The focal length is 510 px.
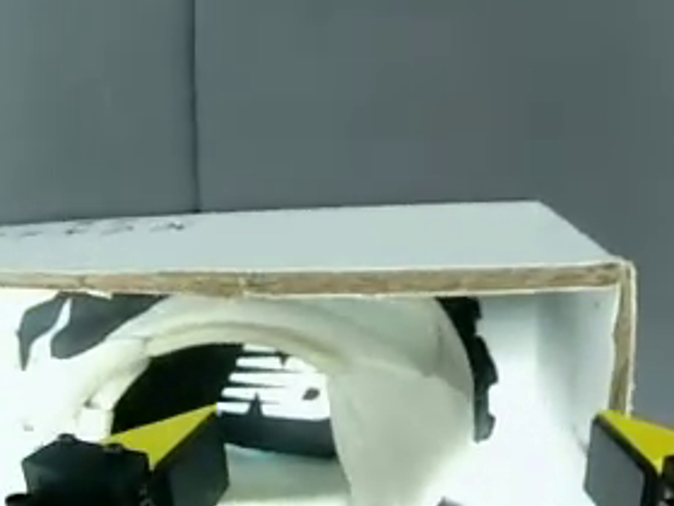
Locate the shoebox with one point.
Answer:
[244, 254]

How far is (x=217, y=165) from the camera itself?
0.712 ft

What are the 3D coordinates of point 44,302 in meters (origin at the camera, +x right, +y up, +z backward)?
(-0.119, -0.021, -0.181)

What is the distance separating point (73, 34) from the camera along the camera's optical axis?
8.68 inches

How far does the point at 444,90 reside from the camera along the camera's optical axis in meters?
0.190

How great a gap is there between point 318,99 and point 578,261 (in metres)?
0.136

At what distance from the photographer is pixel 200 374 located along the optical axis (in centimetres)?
19.1

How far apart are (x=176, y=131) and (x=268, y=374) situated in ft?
0.375

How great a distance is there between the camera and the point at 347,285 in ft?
0.355

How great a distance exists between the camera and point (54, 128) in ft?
0.766

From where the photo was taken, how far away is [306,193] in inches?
8.34

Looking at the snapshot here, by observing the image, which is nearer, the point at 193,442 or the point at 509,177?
the point at 193,442

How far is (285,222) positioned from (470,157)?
0.077 metres

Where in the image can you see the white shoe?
(391, 374)

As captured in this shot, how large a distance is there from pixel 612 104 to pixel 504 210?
0.067m

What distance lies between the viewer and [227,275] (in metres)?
0.114

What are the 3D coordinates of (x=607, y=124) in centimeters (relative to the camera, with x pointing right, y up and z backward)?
(10.8, 5.2, -17.9)

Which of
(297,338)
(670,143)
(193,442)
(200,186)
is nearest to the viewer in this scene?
(193,442)

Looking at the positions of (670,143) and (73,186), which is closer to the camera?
(670,143)
